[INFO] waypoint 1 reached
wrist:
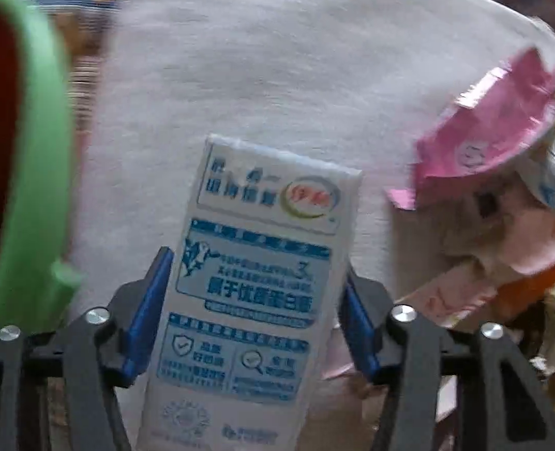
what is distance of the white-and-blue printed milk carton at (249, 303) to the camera 9.0 cm
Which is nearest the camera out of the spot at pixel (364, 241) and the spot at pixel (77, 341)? The spot at pixel (77, 341)
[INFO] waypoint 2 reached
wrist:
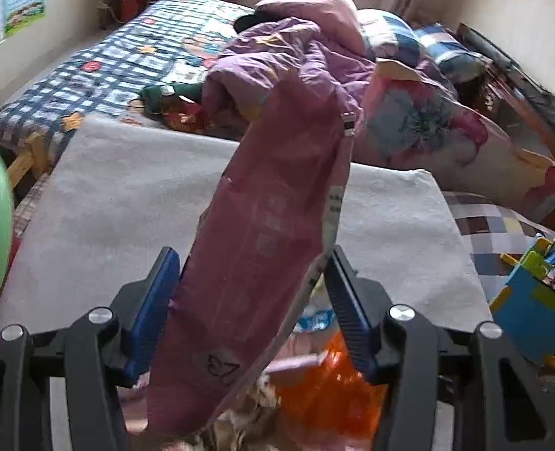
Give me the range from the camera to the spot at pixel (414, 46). 148.5 cm
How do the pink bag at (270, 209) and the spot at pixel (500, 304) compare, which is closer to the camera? The pink bag at (270, 209)
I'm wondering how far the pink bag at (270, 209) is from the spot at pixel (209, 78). 87.8 cm
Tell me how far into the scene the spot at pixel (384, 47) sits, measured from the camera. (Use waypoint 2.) 147.3 cm
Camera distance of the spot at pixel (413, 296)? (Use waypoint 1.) 13.0 cm
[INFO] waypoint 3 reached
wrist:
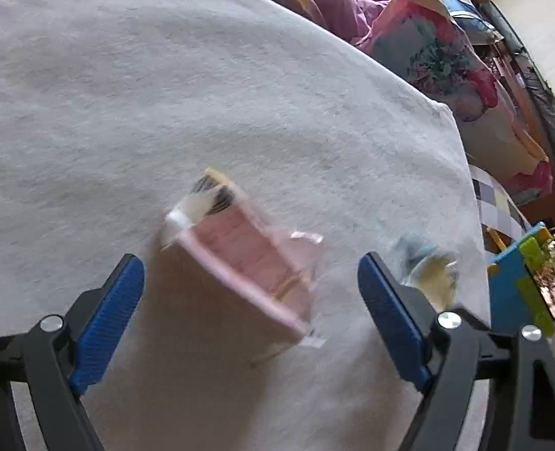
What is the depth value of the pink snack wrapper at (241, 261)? 12.1 cm
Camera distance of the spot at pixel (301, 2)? 66.9 cm
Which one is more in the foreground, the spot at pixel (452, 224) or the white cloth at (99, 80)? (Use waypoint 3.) The white cloth at (99, 80)
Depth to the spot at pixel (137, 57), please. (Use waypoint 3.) 15.9 cm
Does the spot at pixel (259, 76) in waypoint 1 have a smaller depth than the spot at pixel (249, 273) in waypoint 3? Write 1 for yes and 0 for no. 0
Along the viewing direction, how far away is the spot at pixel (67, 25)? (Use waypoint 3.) 13.4 cm
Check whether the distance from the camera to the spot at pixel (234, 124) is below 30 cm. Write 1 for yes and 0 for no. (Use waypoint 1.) 1
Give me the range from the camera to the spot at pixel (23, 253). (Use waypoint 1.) 8.5 cm
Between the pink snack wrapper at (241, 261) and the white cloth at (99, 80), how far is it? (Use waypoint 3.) 12.6 cm
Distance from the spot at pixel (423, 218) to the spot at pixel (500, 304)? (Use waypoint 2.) 23.9 cm
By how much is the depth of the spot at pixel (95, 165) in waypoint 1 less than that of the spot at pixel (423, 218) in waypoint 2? 28.9 cm
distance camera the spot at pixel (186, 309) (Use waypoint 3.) 14.3 cm
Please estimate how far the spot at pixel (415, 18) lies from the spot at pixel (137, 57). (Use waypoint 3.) 68.5 cm
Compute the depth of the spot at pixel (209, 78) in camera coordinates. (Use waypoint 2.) 85.6 cm
